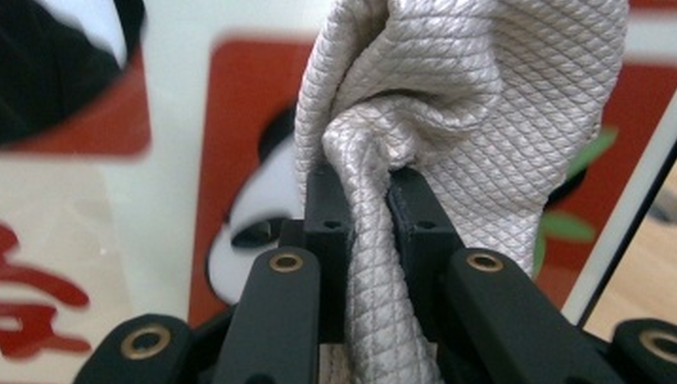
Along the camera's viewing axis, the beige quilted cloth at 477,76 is 87mm out.
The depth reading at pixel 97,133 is 96mm.
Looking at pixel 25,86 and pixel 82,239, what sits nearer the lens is pixel 25,86.
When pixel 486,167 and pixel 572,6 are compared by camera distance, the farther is pixel 486,167.
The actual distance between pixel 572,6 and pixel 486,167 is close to 38mm.
